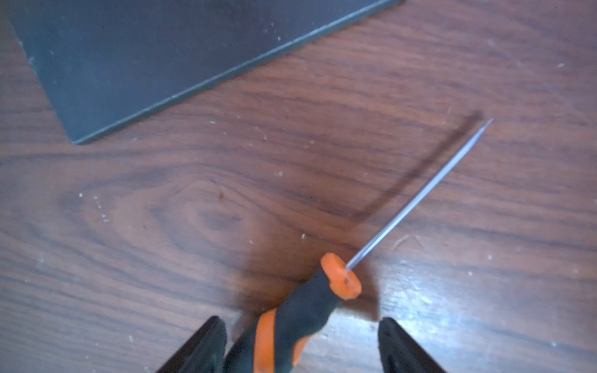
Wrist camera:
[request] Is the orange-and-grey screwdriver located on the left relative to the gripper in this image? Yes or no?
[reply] Yes
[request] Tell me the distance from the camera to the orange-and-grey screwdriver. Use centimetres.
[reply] 8.3 centimeters
